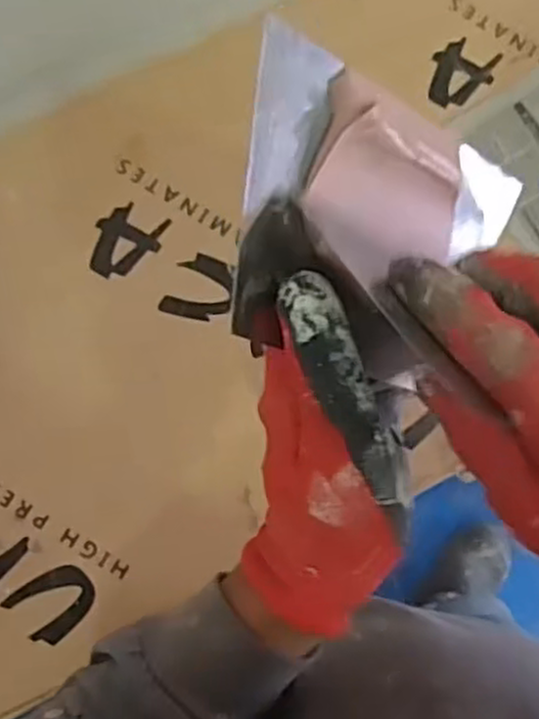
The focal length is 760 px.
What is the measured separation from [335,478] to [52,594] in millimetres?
343

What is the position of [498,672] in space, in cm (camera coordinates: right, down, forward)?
(10.8, 14.8, 33.8)

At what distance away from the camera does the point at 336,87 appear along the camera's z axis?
0.905ft

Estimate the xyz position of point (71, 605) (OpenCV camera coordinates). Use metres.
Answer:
(-0.144, 0.180, 0.532)

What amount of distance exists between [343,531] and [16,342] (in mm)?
378

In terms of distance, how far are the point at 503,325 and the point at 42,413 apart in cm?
41.4

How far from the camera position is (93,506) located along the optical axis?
55.7 cm

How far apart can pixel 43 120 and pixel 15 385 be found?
0.672ft

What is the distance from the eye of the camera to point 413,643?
1.227 feet

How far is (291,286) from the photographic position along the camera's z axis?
10.24 inches

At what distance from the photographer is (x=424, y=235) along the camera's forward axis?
31.4 cm

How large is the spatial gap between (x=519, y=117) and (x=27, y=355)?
42.6 cm

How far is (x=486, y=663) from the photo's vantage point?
1.134 feet

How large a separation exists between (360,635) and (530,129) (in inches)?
17.07

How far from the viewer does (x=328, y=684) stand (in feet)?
1.118

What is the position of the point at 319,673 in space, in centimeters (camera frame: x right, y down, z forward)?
(2.4, 15.4, 35.1)

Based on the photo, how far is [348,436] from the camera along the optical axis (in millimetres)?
265

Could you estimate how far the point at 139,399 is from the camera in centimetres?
59.0
